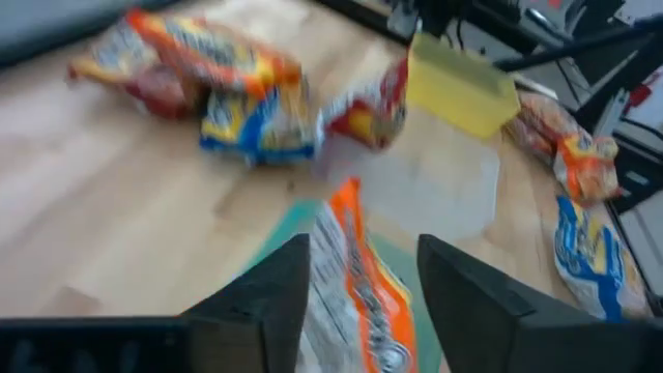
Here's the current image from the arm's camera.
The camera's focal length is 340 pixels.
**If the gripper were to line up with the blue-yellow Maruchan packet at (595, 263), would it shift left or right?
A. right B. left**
A. right

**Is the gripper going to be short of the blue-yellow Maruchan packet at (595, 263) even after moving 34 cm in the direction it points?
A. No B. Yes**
A. No

